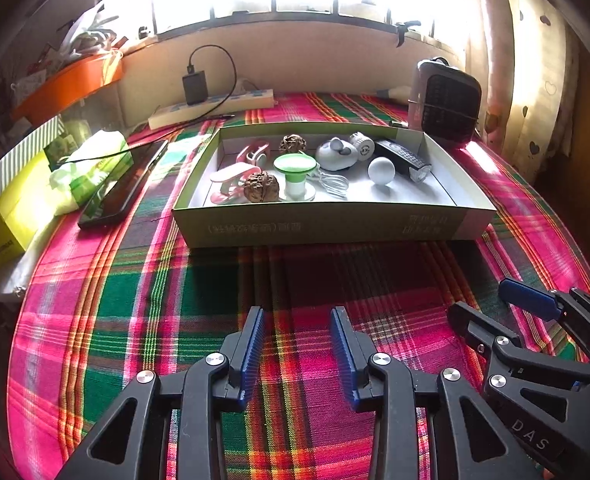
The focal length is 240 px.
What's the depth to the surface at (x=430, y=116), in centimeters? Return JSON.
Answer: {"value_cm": 26.7}
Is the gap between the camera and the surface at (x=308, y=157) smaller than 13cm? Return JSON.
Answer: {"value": false}
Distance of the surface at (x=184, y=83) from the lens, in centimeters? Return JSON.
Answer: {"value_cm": 34.3}
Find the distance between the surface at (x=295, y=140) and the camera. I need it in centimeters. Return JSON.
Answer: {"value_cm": 21.4}
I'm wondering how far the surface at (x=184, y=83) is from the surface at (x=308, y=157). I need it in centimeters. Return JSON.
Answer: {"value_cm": 35.8}
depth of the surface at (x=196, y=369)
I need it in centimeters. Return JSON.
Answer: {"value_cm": 6.9}
